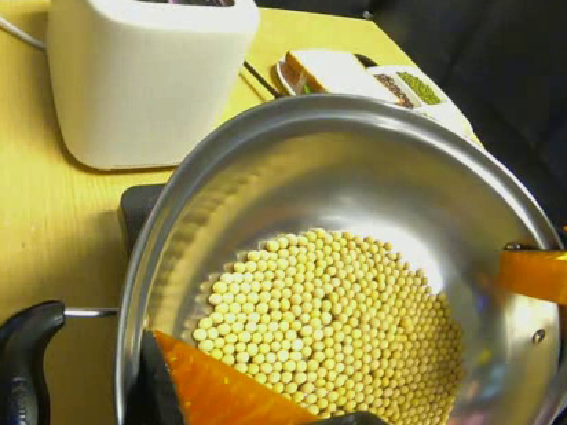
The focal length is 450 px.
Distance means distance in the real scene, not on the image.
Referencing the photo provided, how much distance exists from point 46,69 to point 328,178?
0.32 meters

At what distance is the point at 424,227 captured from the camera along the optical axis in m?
0.28

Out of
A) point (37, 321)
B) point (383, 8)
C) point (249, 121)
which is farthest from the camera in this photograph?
point (383, 8)

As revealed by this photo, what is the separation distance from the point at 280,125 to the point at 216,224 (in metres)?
0.06

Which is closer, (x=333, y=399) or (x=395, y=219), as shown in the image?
(x=333, y=399)

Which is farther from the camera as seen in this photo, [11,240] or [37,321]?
[11,240]

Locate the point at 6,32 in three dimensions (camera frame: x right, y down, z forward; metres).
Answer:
(-0.298, -0.231, 0.387)

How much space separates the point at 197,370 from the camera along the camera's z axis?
0.402 feet

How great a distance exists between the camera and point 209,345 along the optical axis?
7.57 inches

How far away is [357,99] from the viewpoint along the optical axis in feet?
0.75

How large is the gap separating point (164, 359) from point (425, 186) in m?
0.20

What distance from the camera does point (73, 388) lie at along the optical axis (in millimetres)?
235

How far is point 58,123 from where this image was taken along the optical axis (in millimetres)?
351

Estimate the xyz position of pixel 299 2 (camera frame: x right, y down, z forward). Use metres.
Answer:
(0.067, -0.458, 0.812)

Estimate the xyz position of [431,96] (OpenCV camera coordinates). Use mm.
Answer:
(217, -158, 572)

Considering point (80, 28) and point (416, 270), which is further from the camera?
point (416, 270)

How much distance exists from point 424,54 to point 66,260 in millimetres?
943

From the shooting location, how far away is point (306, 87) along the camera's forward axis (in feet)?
1.51

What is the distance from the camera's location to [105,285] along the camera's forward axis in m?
0.29

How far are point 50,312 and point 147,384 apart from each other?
0.129ft

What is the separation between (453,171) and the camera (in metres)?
0.27

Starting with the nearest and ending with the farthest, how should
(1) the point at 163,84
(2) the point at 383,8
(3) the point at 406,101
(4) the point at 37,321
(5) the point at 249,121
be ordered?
(4) the point at 37,321, (5) the point at 249,121, (1) the point at 163,84, (3) the point at 406,101, (2) the point at 383,8

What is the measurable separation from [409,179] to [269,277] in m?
0.11
